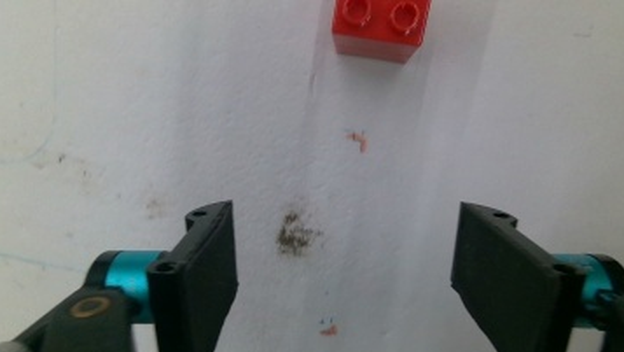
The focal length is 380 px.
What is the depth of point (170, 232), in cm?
19.6
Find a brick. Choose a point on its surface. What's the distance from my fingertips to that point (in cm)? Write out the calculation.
Where the fingertips would meet: at (341, 235), depth: about 11.4 cm
Brick: at (381, 28), depth: about 13.2 cm
Forward = object depth - fingertip depth = 13.2 - 11.4 = 1.8 cm
Right of the fingertips: about 1.6 cm
Down from the fingertips: about -7.1 cm
Distance = sqrt(forward^2 + right^2 + down^2) = sqrt(1.8^2 + 1.6^2 + (-7.1)^2) = 7.5 cm
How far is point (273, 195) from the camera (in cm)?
18.7
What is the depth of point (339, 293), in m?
0.191
